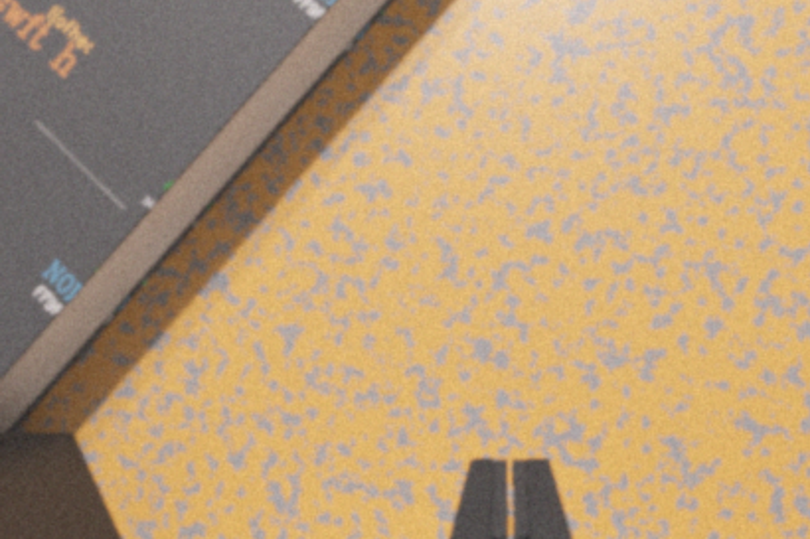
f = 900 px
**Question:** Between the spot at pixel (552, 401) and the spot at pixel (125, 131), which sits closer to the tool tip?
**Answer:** closer: the spot at pixel (552, 401)

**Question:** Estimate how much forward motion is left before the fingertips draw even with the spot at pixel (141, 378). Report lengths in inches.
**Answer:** It's 2.8 in.

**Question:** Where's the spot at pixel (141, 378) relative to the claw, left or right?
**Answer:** Left for the spot at pixel (141, 378).

